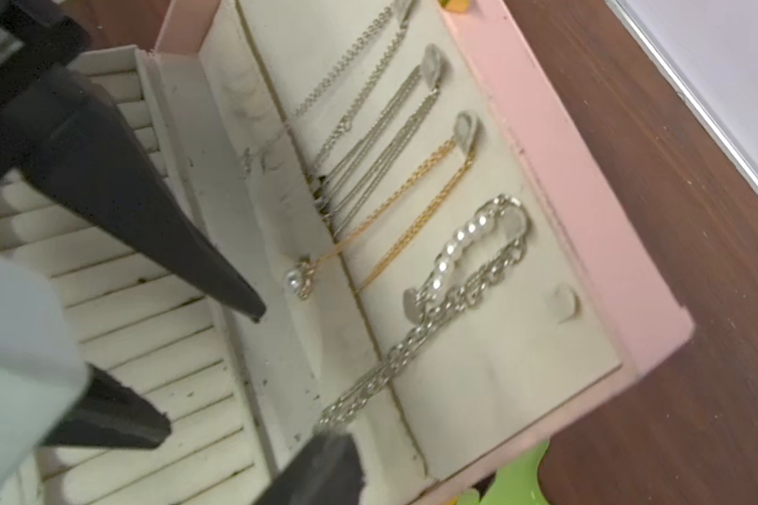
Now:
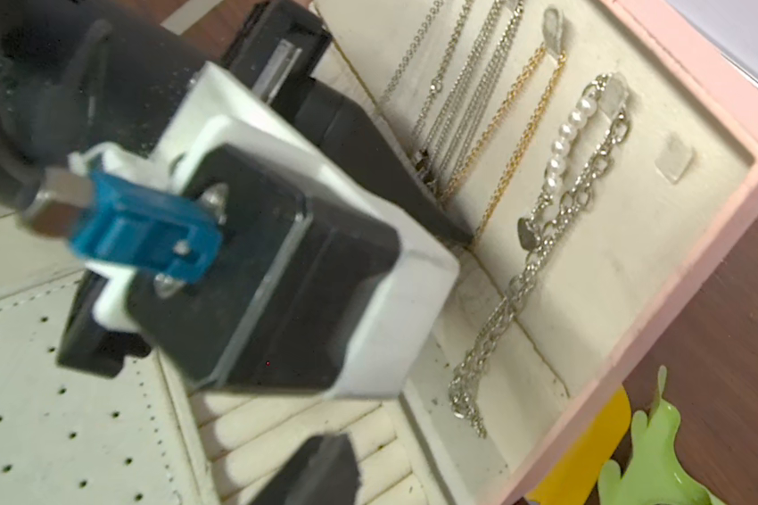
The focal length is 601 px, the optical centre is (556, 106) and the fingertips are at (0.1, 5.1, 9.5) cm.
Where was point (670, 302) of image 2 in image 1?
[534, 429]
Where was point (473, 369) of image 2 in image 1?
[342, 415]
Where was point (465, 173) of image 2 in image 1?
[362, 227]
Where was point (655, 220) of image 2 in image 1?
[533, 348]
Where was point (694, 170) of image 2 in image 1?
[576, 320]
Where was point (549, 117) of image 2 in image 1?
[450, 207]
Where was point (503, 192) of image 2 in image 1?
[396, 256]
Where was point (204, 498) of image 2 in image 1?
out of view
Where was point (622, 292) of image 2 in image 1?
[492, 400]
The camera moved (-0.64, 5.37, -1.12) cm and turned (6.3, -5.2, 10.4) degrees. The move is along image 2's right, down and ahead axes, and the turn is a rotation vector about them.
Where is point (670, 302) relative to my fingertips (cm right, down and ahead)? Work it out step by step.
Match in image 1: (534, 429)
Lens distortion: small
With the camera's turn undone = (534, 429) rotated by (-6.3, 5.2, -10.4) degrees = (658, 515)
Parallax in y = 515 − 302 = 213 px
Pixels from centre = 515 − 106 = 409 px
Depth = (focal length × move down − pixels from centre × move ahead) / parallax = (601 × 5.37 − 409 × (-1.12)) / 213 = (3227.37 − (-458.08)) / 213 = 3685.45 / 213 = 17.3 cm
Right of the camera ≈ 3.3 cm
Down from the camera ≈ 5.2 cm
Offset = (right, down, depth) − fingertips = (3.3, 5.2, 17.3) − (0.1, 5.1, 9.5) = (3.2, 0.1, 7.8) cm
Would the fingertips close on that exact spot? no
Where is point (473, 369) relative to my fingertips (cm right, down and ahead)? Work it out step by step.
Match in image 1: (342, 415)
Lens distortion: small
With the camera's turn undone = (342, 415) rotated by (-6.3, 5.2, -10.4) degrees = (456, 526)
Parallax in y = 526 − 369 = 157 px
Pixels from centre = 526 − 106 = 420 px
Depth = (focal length × move down − pixels from centre × move ahead) / parallax = (601 × 5.37 − 420 × (-1.12)) / 157 = (3227.37 − (-470.4)) / 157 = 3697.77 / 157 = 23.6 cm
Right of the camera ≈ -3.3 cm
Down from the camera ≈ 9.7 cm
Offset = (right, down, depth) − fingertips = (-3.3, 9.7, 23.6) − (0.1, 5.1, 9.5) = (-3.4, 4.6, 14.1) cm
Would the fingertips close on that exact spot? no
